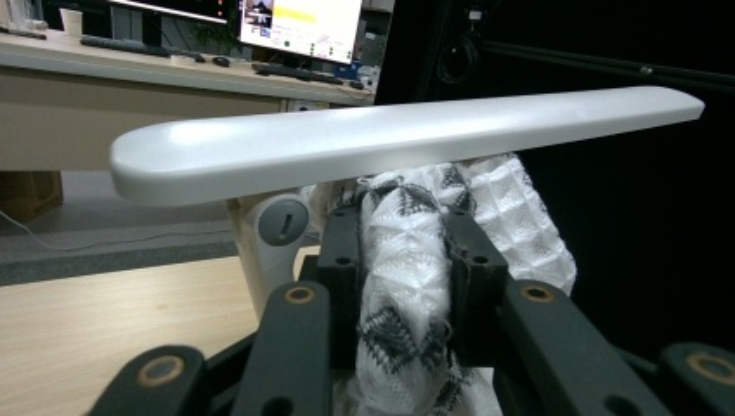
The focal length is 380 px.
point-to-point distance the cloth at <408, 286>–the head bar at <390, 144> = 37 millimetres
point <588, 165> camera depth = 1080 millimetres
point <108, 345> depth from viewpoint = 379 millimetres
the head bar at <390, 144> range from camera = 94 millimetres
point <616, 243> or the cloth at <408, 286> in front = the cloth at <408, 286>
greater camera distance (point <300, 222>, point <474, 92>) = point <474, 92>
